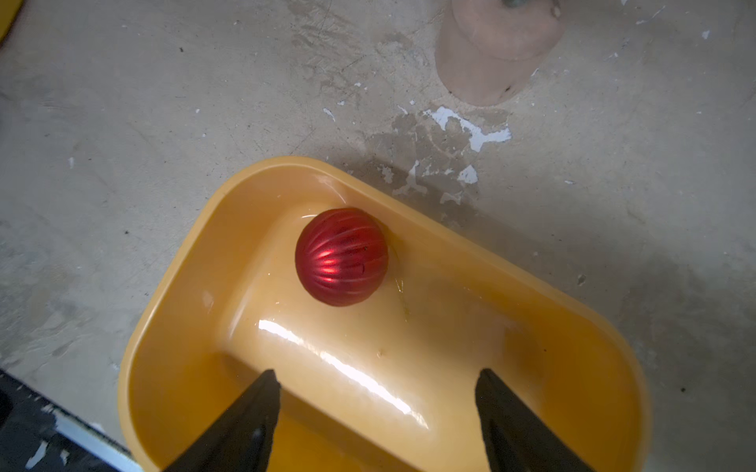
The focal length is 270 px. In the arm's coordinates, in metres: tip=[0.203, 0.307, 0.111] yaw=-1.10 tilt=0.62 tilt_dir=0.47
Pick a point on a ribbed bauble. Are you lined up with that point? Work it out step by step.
Ribbed bauble: pixel (341, 257)
Going straight down, the gripper lands at: (377, 332)
Gap right in the image ≈ -0.021 m
Gap up in the image ≈ 0.047 m
Image right, in the arm's axes = (cos(yaw), sin(yaw)) = (cos(-1.10), sin(-1.10)) = (0.454, -0.891)
Image up, in the arm's axes = (-sin(yaw), cos(yaw)) = (0.891, 0.454)
Move = gap right * image right + gap up * image up = -0.021 * (0.454, -0.891) + 0.047 * (0.891, 0.454) = (0.032, 0.040) m
New position = tip + move = (0.203, 0.307) + (0.032, 0.040) = (0.235, 0.347) m
Length of the move = sqrt(0.032^2 + 0.040^2) = 0.051 m
Lined up (within 0.02 m)? 0.051 >= 0.02, so no
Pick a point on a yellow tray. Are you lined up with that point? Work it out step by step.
Yellow tray: pixel (171, 327)
Going straight down, the gripper lands at: (377, 332)
Gap right in the image ≈ -0.111 m
Gap up in the image ≈ 0.011 m
Image right, in the arm's axes = (cos(yaw), sin(yaw)) = (cos(-1.10), sin(-1.10)) = (0.454, -0.891)
Image up, in the arm's axes = (-sin(yaw), cos(yaw)) = (0.891, 0.454)
Move = gap right * image right + gap up * image up = -0.111 * (0.454, -0.891) + 0.011 * (0.891, 0.454) = (-0.041, 0.104) m
New position = tip + move = (0.203, 0.307) + (-0.041, 0.104) = (0.162, 0.411) m
Length of the move = sqrt((-0.041)^2 + 0.104^2) = 0.112 m
Lined up (within 0.02 m)? 0.112 >= 0.02, so no
